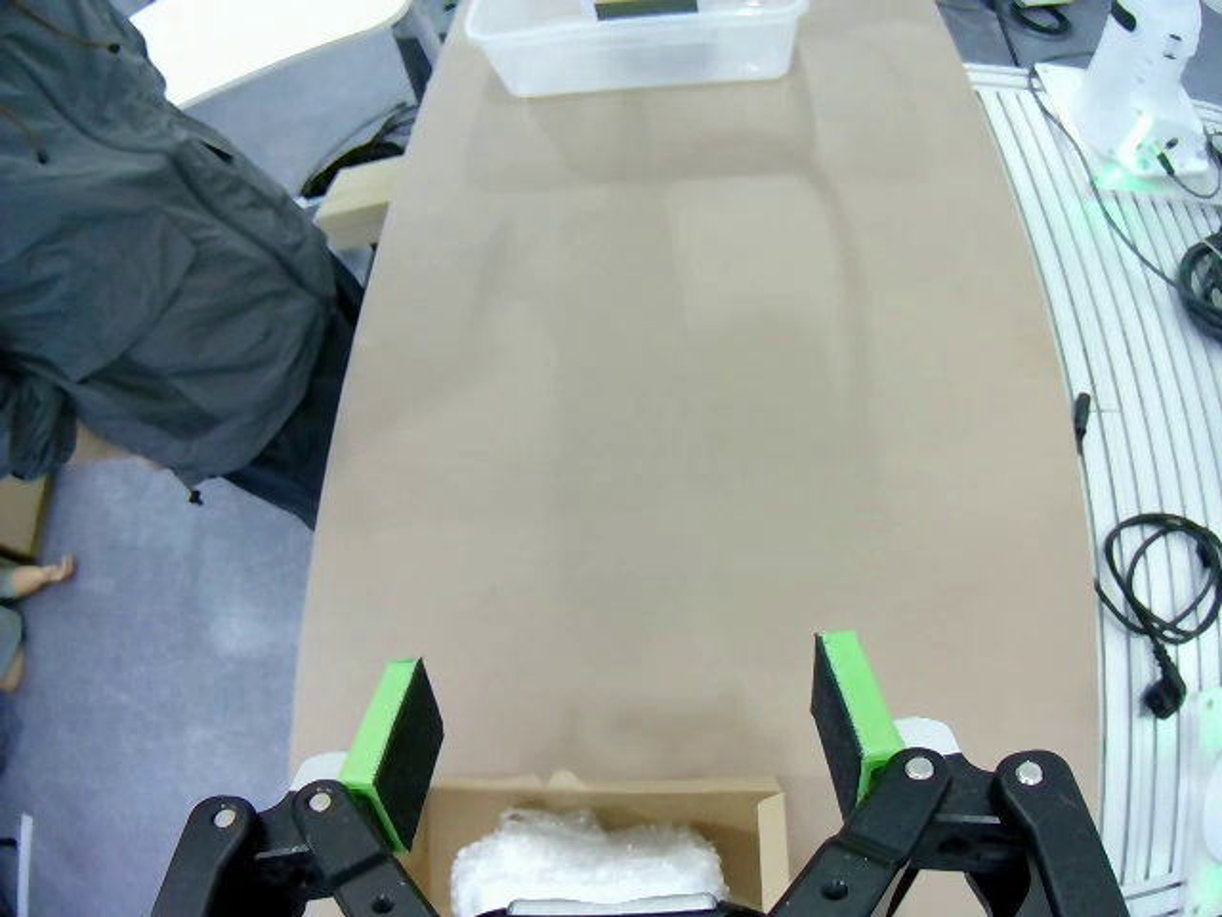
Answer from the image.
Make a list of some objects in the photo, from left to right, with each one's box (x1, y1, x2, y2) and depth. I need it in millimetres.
1. dark gray jacket: [0, 0, 334, 483]; 522 mm
2. open cardboard box: [405, 774, 789, 917]; 405 mm
3. white bubble wrap: [451, 810, 727, 917]; 350 mm
4. clear plastic container: [466, 0, 810, 97]; 568 mm
5. coiled black power cord: [1096, 512, 1222, 718]; 454 mm

